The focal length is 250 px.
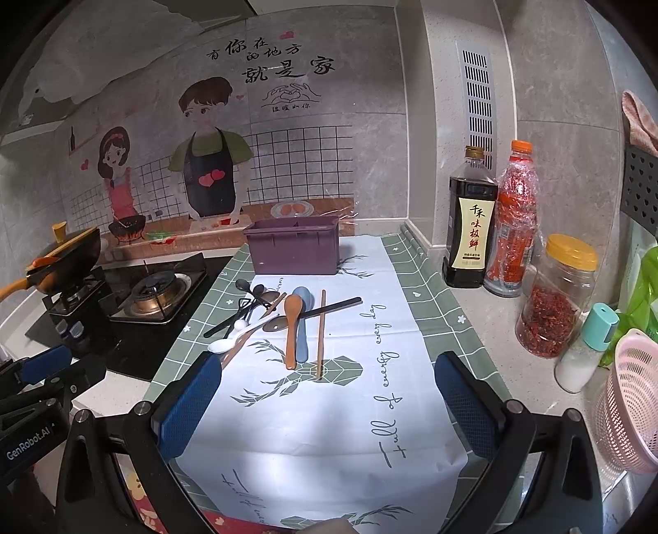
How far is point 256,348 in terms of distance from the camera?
34.7 cm

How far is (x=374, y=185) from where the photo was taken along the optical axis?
24.55 inches

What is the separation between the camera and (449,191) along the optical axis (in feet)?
1.42

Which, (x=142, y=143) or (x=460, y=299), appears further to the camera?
(x=142, y=143)

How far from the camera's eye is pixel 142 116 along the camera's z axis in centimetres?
49.6

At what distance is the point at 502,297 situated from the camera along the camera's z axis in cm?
40.4

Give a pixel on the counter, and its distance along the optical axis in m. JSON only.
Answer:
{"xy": [485, 329], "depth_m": 0.340}

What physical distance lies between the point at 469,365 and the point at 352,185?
0.51m

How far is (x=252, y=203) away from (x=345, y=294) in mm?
389

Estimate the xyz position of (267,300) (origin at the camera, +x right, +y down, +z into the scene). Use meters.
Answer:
(-0.112, 0.040, 0.457)

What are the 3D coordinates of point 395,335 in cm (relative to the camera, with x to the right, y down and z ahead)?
(9.7, 8.2, 35.2)

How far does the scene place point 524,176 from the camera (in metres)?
0.30

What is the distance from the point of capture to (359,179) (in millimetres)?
618

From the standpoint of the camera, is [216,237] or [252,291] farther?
[216,237]

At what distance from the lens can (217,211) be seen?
665 mm

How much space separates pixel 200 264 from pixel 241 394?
0.38m

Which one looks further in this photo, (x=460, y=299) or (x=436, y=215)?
(x=436, y=215)

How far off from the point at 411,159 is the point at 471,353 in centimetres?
48.7
